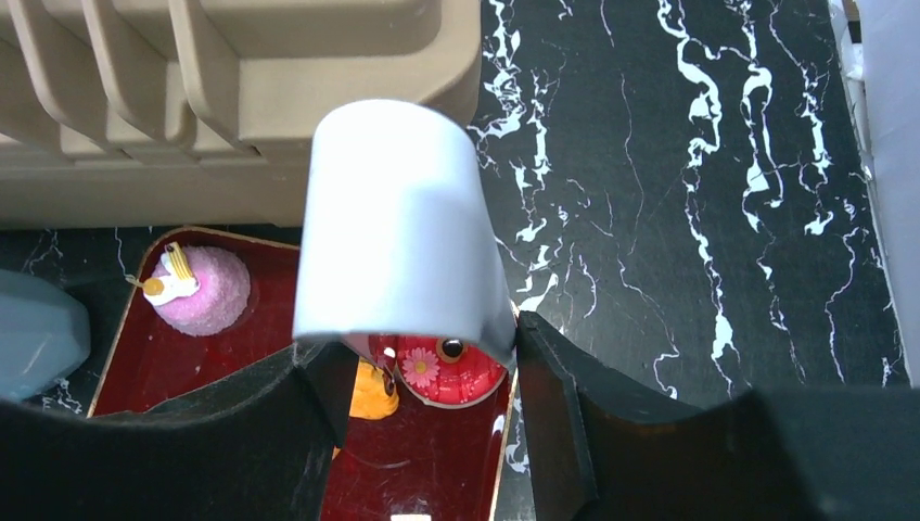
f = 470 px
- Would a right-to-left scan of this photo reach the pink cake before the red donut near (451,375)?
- no
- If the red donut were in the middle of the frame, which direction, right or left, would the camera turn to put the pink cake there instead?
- left
